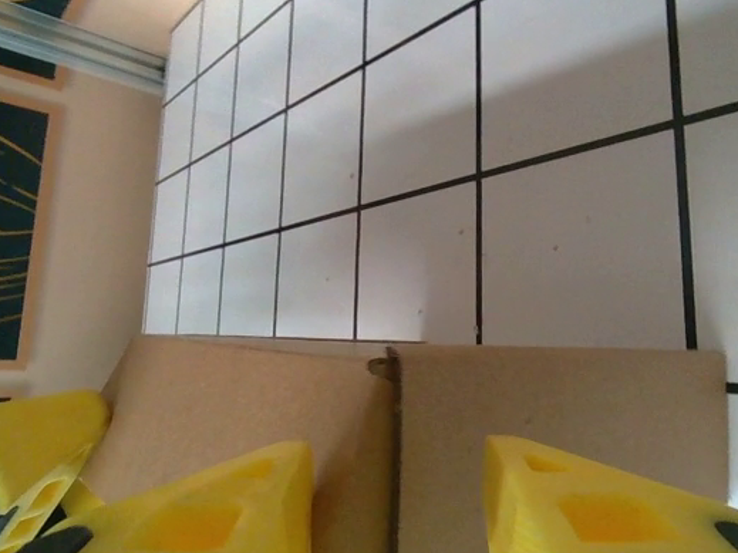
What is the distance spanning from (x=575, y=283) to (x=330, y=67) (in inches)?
10.24

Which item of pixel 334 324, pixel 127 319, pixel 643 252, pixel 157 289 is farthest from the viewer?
pixel 127 319

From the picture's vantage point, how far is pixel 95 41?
28.52 inches

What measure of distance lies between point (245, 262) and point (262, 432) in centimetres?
37.7

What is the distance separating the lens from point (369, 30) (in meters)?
0.38

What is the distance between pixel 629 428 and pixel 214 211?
46.5cm

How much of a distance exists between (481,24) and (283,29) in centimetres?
23.1

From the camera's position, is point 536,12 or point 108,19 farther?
point 108,19

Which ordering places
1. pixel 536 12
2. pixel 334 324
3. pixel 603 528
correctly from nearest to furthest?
pixel 603 528
pixel 536 12
pixel 334 324

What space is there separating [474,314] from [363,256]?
0.10 metres

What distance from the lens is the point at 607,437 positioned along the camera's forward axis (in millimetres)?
142

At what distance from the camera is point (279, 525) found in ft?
0.23

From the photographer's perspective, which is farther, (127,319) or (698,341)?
(127,319)

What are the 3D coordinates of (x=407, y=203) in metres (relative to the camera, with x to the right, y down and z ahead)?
(0.023, -0.043, 0.330)

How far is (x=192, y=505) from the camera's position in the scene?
0.07 meters

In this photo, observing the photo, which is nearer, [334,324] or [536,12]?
[536,12]

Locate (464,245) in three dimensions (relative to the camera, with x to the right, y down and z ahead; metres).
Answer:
(0.050, -0.016, 0.292)

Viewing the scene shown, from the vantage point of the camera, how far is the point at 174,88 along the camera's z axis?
2.226 feet

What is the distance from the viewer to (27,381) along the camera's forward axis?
26.57 inches

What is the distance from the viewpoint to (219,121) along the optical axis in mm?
557

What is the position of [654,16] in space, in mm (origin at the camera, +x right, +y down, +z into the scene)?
(118, -107, 223)

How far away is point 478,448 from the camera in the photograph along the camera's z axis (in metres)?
0.11

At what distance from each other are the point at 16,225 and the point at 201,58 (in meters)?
0.30
